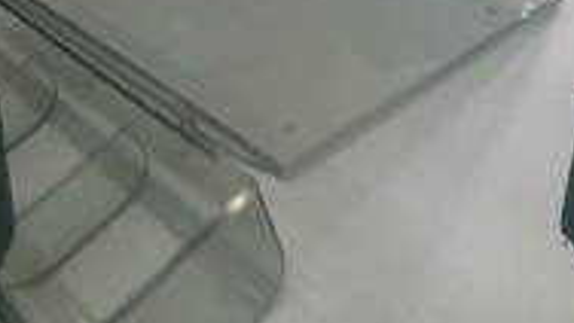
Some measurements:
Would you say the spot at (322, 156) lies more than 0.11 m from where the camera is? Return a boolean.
True
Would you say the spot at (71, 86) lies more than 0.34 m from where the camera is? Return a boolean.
False
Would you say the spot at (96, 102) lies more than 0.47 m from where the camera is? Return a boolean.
False
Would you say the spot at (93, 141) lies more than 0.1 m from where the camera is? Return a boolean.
True
